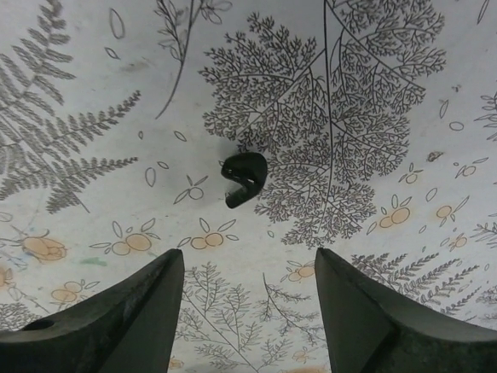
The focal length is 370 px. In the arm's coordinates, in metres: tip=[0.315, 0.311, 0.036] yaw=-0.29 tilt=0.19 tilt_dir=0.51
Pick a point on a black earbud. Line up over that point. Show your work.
Black earbud: at (245, 166)
Spot straight below the gripper: (241, 207)
Gap right in the picture: about 0.002 m
Gap up in the picture: about 0.025 m
Picture right, in the arm's axes = (cos(yaw), sin(yaw)) = (cos(-0.29), sin(-0.29)) = (0.958, -0.286)
Picture up, in the arm's axes = (-sin(yaw), cos(yaw)) = (0.286, 0.958)
Move = gap right * picture right + gap up * picture up = 0.002 * (0.958, -0.286) + 0.025 * (0.286, 0.958) = (0.009, 0.023) m
New position = tip + move = (0.315, 0.311) + (0.009, 0.023) = (0.324, 0.334) m
Length of the move = sqrt(0.009^2 + 0.023^2) = 0.025 m
Lined up already (within 0.02 m)? 0.025 >= 0.02, so no
